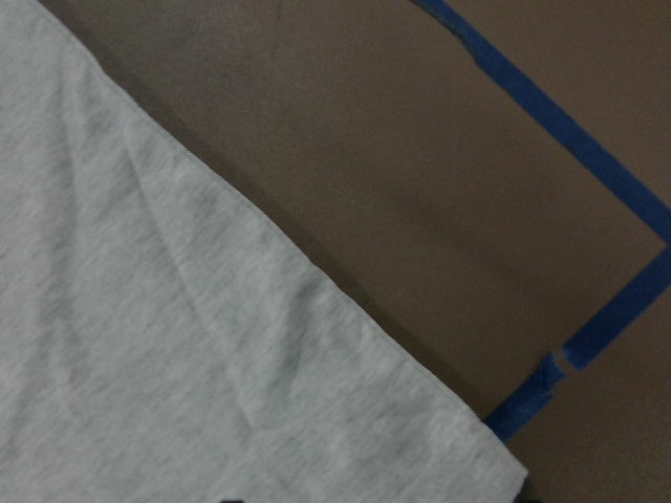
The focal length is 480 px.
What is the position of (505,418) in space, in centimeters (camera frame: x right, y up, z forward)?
(5.9, -5.9, 17.0)

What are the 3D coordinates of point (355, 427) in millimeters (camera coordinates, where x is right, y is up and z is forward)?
(7, -63, 172)

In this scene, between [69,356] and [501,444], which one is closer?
[501,444]

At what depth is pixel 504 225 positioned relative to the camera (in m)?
0.180

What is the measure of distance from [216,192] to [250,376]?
7.1 cm

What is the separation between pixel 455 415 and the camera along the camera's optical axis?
0.546 feet

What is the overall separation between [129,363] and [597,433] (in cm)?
17.0

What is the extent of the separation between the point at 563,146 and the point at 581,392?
9.0 centimetres

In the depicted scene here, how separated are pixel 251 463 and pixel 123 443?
0.159 feet

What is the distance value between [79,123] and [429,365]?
0.556ft

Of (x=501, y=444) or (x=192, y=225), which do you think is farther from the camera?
(x=192, y=225)

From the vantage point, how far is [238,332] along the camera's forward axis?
0.592ft

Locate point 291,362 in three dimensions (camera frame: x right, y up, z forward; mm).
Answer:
(-16, -41, 178)

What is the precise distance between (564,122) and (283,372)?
14.2 cm

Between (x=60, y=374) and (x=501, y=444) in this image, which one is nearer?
(x=501, y=444)

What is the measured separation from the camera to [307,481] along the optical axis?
17.1cm

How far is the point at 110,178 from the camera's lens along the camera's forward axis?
19.4 cm

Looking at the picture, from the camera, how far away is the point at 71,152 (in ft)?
0.649

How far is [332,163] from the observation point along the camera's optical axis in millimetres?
190

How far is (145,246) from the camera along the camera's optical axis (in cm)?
18.8

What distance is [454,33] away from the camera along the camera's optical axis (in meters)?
0.194
